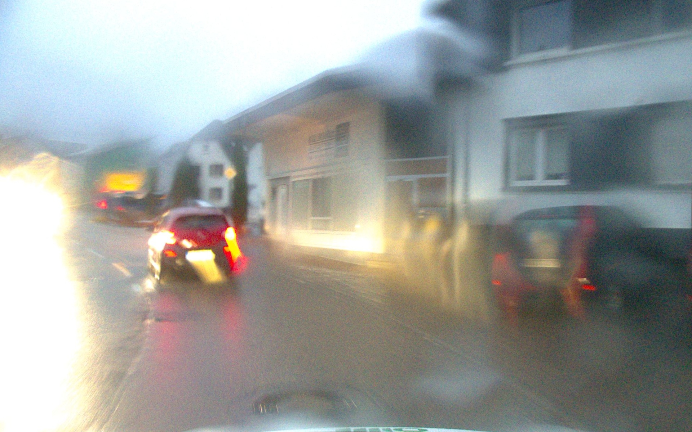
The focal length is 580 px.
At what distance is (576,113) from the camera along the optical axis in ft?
38.6

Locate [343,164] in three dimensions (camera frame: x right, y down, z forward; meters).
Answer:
(-0.25, -1.41, 18.08)

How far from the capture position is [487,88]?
1309 cm

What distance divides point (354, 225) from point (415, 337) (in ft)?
30.9

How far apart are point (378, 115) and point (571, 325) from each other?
371 inches

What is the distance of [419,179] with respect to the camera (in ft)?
49.4

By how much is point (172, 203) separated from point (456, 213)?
33712 millimetres

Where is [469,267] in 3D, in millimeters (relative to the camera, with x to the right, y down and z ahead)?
(2542, 1140, 12605)

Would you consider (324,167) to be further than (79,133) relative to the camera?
No

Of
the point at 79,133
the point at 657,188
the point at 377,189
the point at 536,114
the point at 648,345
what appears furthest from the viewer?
the point at 79,133

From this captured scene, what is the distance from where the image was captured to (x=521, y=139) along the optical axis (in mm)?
12791

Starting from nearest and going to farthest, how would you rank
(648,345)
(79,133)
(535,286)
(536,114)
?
(648,345) → (535,286) → (536,114) → (79,133)

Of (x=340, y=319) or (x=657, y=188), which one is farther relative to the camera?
(x=657, y=188)

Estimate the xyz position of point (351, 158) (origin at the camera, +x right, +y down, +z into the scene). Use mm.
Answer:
(-10, -1559, 17599)

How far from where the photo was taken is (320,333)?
760 centimetres

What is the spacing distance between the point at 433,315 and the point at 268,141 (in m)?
15.9

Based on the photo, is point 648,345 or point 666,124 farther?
point 666,124

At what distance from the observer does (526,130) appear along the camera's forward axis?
1267cm

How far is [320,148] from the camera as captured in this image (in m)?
19.6

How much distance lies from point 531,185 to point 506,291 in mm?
4763

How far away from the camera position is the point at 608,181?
36.4 ft

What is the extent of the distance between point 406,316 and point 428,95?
746 centimetres

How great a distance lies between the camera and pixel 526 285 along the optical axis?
7925 millimetres
